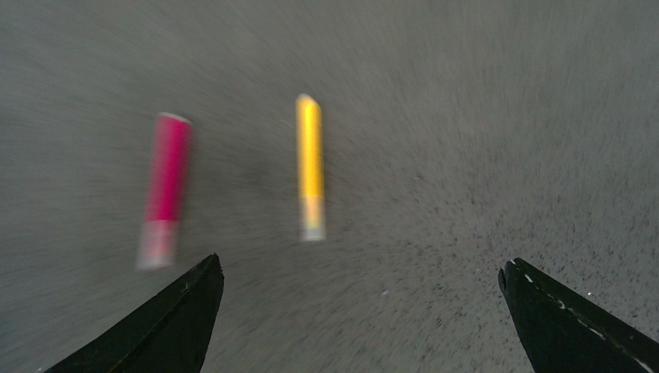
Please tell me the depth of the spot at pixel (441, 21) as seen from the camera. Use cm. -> The spot at pixel (441, 21) sits about 35.9 cm away.
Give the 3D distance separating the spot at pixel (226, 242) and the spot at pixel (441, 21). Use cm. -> About 32.5 cm apart.
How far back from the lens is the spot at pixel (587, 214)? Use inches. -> Approximately 11.0 in.
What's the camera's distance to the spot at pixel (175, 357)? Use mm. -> About 73 mm from the camera.
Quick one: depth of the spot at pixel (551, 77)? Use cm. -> Close to 33.8 cm.
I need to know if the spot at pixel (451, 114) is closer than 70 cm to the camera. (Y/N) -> Y
